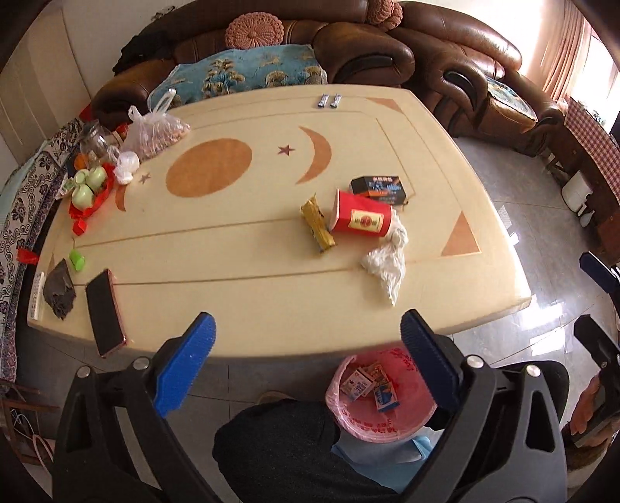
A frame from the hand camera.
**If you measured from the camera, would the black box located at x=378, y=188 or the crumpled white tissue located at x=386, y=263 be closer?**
the crumpled white tissue

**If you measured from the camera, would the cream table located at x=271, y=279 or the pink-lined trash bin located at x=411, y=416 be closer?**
the cream table

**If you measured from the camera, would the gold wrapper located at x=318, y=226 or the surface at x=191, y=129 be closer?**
the gold wrapper located at x=318, y=226

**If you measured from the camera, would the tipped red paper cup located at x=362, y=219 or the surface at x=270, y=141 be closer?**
the tipped red paper cup located at x=362, y=219

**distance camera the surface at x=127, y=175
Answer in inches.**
approximately 17.7 in

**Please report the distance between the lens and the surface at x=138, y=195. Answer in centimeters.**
approximately 44.3 cm

